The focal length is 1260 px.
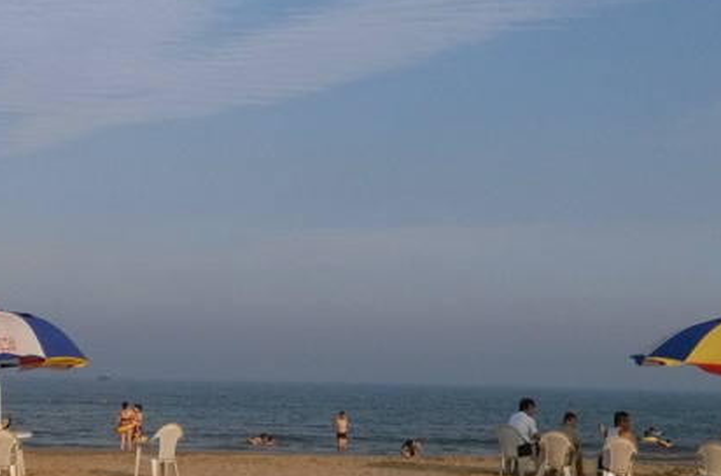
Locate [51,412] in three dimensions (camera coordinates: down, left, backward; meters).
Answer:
(10.07, 17.86, -72.58)

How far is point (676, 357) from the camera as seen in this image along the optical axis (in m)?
16.0

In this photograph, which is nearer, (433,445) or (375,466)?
(375,466)

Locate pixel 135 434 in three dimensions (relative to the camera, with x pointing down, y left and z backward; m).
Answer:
(4.18, 4.78, -26.78)

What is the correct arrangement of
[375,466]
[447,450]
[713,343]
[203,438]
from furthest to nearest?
1. [203,438]
2. [447,450]
3. [375,466]
4. [713,343]

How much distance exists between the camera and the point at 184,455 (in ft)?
80.4

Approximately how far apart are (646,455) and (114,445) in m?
15.4

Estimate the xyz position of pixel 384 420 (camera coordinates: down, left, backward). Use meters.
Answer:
(10.82, -1.38, -75.20)

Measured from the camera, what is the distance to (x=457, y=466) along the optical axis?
2163 centimetres

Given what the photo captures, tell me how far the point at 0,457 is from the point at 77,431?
3574cm

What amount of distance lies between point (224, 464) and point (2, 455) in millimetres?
6113

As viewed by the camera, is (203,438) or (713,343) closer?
(713,343)

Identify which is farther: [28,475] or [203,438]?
[203,438]

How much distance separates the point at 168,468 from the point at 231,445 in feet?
68.2

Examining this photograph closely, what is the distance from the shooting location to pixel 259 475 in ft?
63.4

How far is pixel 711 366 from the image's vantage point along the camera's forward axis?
52.1 ft

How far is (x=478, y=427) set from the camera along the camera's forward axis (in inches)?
2612

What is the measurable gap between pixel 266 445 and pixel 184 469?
1656 centimetres

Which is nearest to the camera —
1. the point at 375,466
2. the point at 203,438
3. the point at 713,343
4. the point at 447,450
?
the point at 713,343

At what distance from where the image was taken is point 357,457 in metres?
25.1

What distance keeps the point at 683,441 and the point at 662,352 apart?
44262mm

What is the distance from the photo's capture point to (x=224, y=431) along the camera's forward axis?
58524mm

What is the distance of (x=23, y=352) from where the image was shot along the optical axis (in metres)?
16.7
